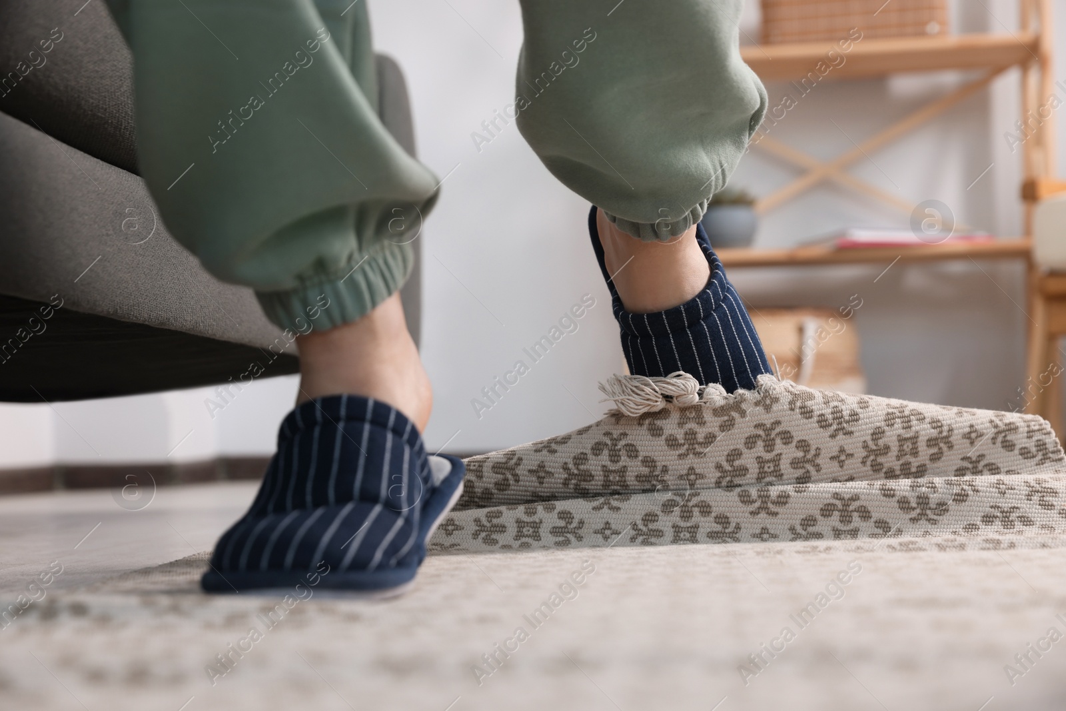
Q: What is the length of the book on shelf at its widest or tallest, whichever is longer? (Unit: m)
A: Around 0.27 meters, longest side.
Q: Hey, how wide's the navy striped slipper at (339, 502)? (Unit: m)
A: I'd put it at 0.10 meters.
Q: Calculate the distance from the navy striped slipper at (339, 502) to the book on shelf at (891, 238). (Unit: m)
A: The distance is about 1.35 meters.
